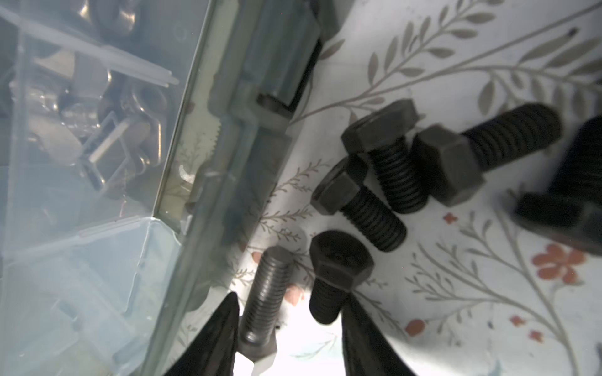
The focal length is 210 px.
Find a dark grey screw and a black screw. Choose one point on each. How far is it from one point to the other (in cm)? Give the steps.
Dark grey screw: pixel (263, 293), depth ≈ 9.2 cm
Black screw: pixel (335, 270), depth ≈ 7.6 cm
Difference in the image plane ≈ 3.2 cm
Depth difference = 9.2 − 7.6 = 1.6 cm
Straight-line distance = √(difference in the image plane² + depth difference²) = √(3.2² + 1.6²) = 3.6 cm
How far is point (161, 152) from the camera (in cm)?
11.3
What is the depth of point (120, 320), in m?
0.072
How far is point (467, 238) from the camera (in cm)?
7.7
